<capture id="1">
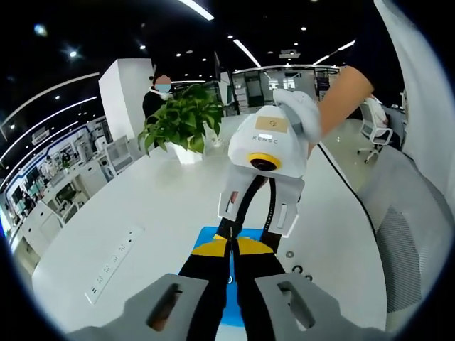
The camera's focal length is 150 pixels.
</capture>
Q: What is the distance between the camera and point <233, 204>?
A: Roughly 6.6 inches.
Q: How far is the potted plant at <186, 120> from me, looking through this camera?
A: I'd say 19.6 inches.
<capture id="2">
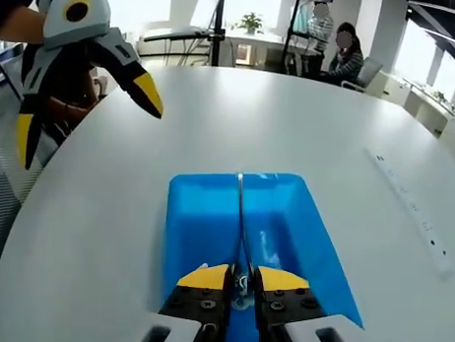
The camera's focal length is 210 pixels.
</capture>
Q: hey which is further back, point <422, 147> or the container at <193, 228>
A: Point <422, 147>.
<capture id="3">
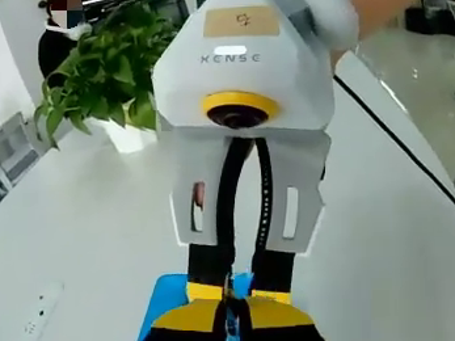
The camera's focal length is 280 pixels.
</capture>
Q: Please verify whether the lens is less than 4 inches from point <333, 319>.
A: No.
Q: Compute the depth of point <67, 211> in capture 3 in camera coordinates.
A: Looks like 20.7 inches.
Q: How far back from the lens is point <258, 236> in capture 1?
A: About 9.4 inches.
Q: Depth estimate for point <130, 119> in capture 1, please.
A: I'd say 94.6 inches.
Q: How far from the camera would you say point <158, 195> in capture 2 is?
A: 8.9 inches.
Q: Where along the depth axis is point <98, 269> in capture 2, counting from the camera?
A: About 5.9 inches.
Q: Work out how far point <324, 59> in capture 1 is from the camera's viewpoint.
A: About 148.4 inches.
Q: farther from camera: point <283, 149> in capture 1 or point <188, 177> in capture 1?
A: Point <188, 177> in capture 1 sits farther back.
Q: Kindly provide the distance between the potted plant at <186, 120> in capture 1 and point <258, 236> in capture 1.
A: About 17.5 inches, straight-line.
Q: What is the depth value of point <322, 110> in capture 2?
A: Somewhere near 18.1 inches.
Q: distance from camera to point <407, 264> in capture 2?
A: Roughly 6.4 inches.
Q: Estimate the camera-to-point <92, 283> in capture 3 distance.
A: Estimated at 13.4 inches.
